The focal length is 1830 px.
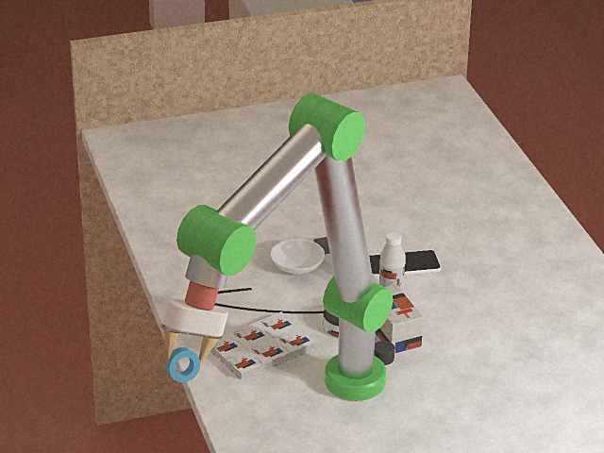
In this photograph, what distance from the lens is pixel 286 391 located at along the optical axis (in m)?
3.399

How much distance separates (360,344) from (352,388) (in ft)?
0.284

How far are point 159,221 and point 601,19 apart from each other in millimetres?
3108

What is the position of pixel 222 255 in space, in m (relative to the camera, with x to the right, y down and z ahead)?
(-0.125, 0.045, 2.872)

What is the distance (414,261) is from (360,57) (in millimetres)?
736

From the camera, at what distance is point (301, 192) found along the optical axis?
3966mm

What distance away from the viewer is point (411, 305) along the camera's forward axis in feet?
11.507

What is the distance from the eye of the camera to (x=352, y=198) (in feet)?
10.195

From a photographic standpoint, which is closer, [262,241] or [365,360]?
[365,360]

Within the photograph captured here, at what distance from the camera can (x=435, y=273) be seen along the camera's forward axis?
3.721 m

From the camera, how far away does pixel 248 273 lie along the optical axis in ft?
12.184

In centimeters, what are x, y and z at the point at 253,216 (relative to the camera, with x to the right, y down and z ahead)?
(-7.8, -1.6, 292.3)

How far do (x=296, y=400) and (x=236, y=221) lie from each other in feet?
1.910

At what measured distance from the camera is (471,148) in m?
4.128

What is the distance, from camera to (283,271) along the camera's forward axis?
12.207ft

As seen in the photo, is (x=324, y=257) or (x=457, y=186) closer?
(x=324, y=257)

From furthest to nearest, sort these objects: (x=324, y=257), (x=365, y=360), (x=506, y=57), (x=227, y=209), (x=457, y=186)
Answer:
(x=506, y=57) → (x=457, y=186) → (x=324, y=257) → (x=365, y=360) → (x=227, y=209)

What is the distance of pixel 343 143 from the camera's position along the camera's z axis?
2.996 m

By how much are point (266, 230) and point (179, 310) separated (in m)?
0.953

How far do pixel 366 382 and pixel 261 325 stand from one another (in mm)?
278

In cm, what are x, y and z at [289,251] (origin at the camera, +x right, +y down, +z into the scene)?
(-2.6, 5.1, 375.9)

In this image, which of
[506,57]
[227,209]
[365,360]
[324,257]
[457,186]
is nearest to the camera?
[227,209]
